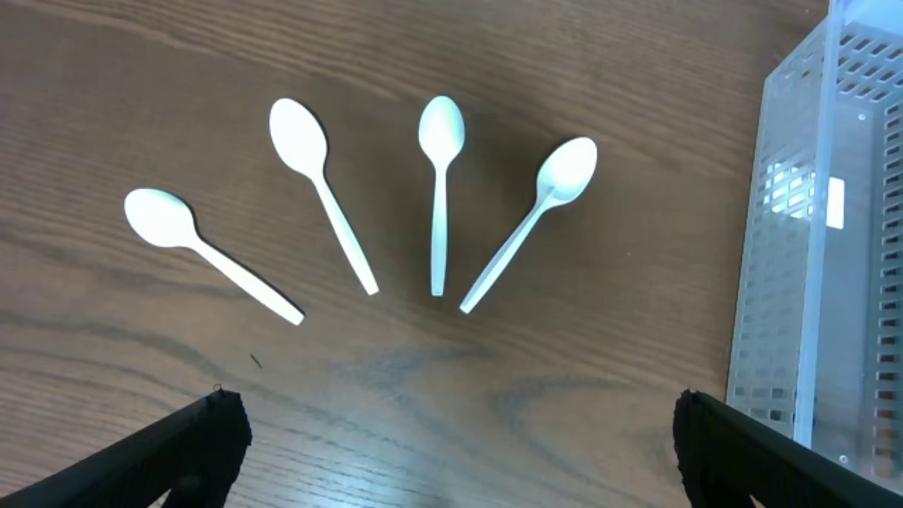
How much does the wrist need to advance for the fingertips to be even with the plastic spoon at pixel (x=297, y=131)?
about 28.9 centimetres

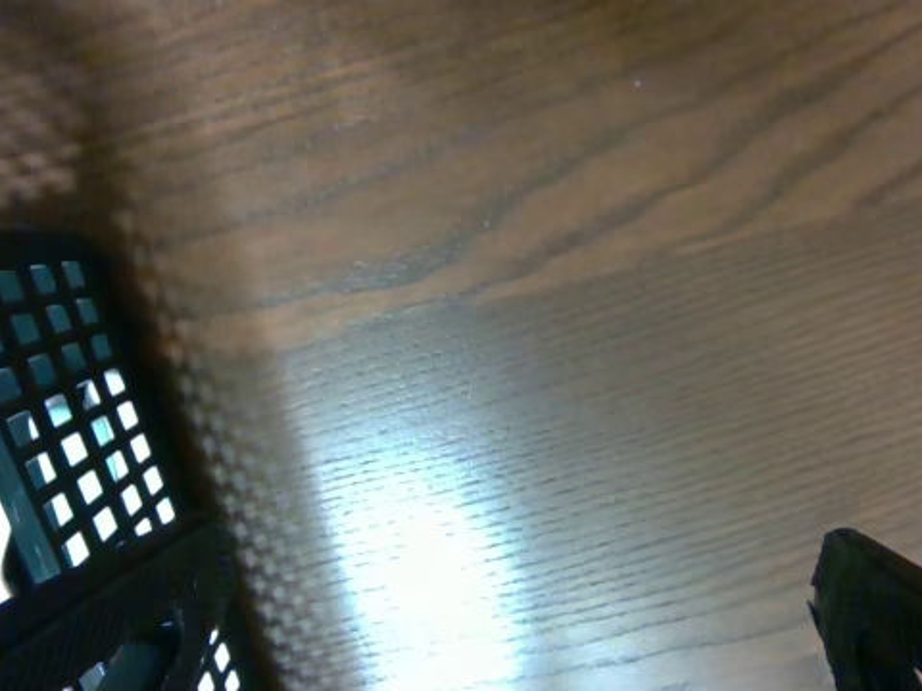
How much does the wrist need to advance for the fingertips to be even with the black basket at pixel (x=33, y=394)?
about 7.4 centimetres

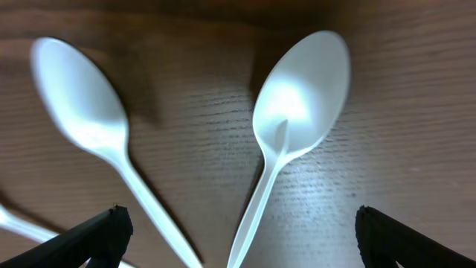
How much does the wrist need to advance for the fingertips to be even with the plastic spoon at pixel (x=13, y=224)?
about 4.6 centimetres

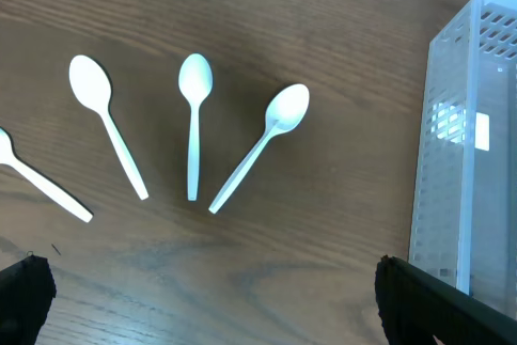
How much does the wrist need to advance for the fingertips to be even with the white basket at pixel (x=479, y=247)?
about 20.7 centimetres

